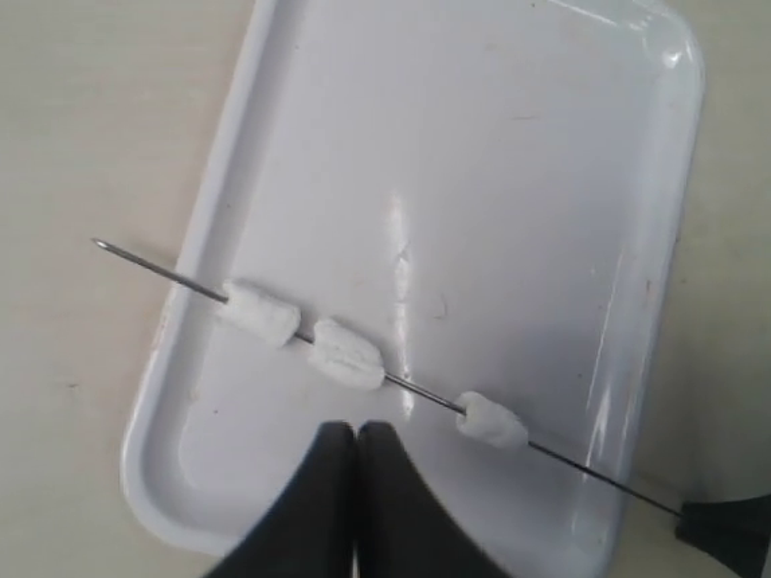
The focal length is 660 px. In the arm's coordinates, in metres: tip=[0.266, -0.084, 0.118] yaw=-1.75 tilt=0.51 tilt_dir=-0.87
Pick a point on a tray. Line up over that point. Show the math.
Tray: at (453, 175)
Where the gripper would land: (238, 387)
Gap right in the picture ≈ 0.088 m
Gap up in the picture ≈ 0.084 m
Picture right, in the arm's axes = (cos(yaw), sin(yaw)) = (cos(-1.75), sin(-1.75)) = (-0.178, -0.984)
Picture up, in the arm's axes = (-sin(yaw), cos(yaw)) = (0.984, -0.178)
Move = gap right * picture right + gap up * picture up = 0.088 * (-0.178, -0.984) + 0.084 * (0.984, -0.178) = (0.067, -0.102) m
New position = tip + move = (0.266, -0.084) + (0.067, -0.102) = (0.333, -0.186) m
Length of the move = sqrt(0.067^2 + (-0.102)^2) = 0.122 m
Lined up before moving (within 0.02 m)? 0.122 >= 0.02, so no
